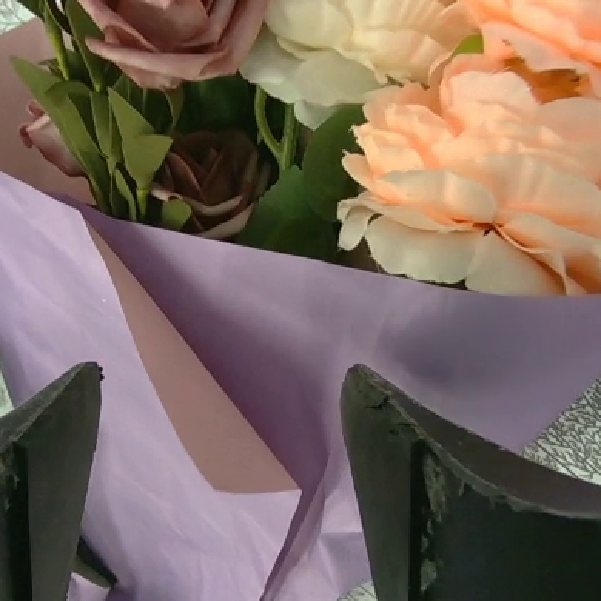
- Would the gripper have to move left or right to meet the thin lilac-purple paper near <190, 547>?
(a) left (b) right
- (a)
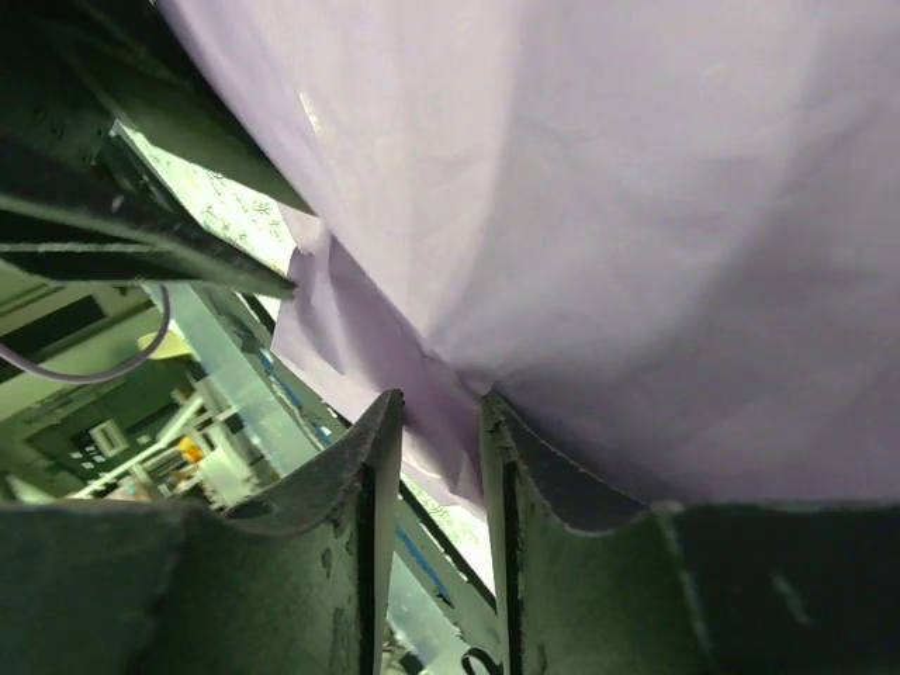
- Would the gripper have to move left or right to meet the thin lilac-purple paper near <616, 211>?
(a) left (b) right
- (b)
